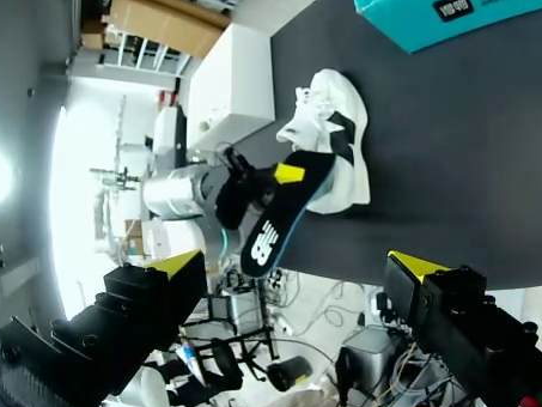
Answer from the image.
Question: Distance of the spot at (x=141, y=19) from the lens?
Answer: 2.469 m

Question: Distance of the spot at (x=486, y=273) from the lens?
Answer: 0.266 m

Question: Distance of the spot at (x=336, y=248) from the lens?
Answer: 0.517 m

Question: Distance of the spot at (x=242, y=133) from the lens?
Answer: 0.763 m

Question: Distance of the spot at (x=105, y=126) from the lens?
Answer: 3.884 m

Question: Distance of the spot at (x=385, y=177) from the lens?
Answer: 0.412 m

